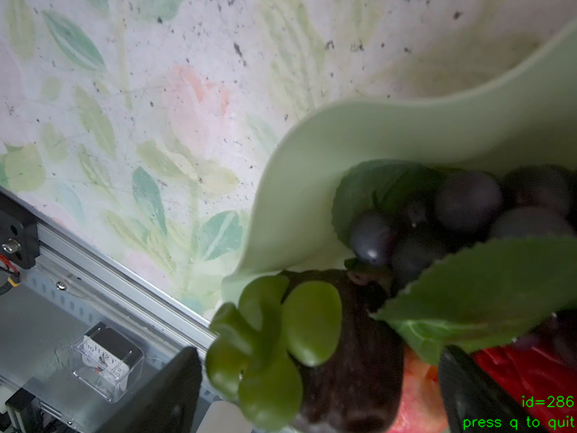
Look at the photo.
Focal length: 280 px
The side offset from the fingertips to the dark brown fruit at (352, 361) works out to 10 millimetres to the right.
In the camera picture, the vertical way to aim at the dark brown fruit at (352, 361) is up.
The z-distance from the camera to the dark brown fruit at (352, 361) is 81 millimetres.
